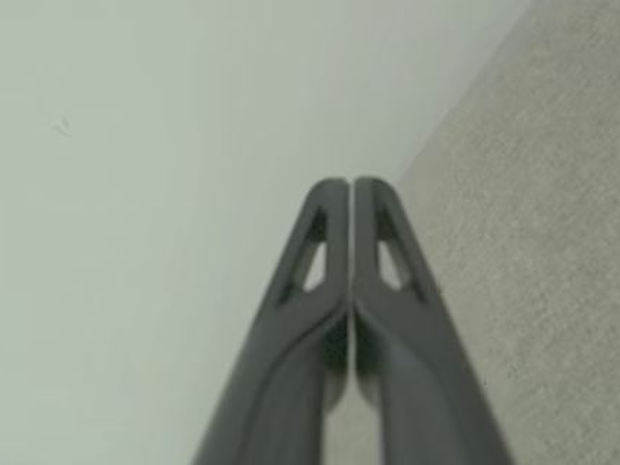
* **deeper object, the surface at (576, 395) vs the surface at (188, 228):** the surface at (188, 228)
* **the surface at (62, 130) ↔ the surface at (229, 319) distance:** 11.4 inches
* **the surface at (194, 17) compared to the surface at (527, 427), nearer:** the surface at (527, 427)
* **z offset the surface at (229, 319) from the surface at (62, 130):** 6.1 inches
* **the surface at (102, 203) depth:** 28.7 inches
